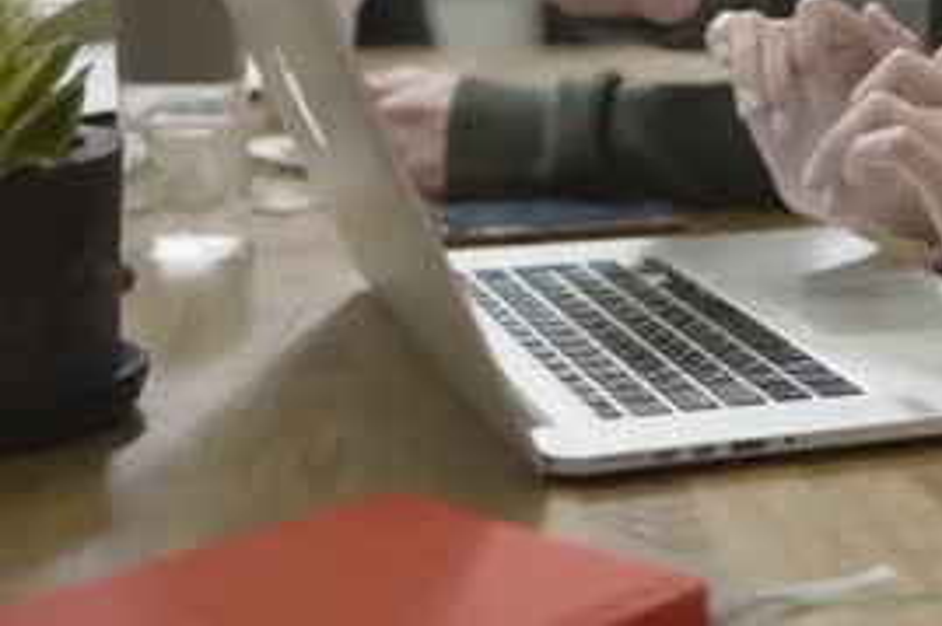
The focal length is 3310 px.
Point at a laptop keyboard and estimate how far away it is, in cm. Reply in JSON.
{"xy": [649, 340], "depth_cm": 121.1}
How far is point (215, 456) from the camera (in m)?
1.10
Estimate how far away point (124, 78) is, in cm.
141.0
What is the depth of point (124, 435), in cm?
112.0
